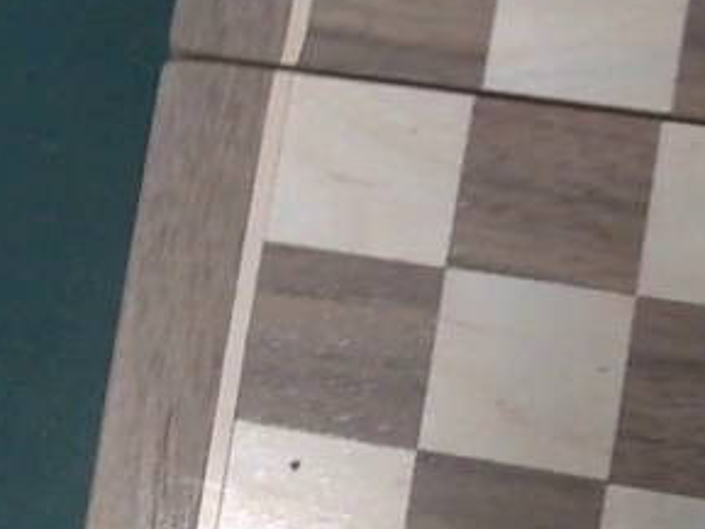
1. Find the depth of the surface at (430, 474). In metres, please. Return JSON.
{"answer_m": 0.150}
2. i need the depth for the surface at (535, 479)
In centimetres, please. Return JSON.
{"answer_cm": 14.6}
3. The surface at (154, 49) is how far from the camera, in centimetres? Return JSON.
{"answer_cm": 19.9}
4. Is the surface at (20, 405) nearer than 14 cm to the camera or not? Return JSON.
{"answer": false}
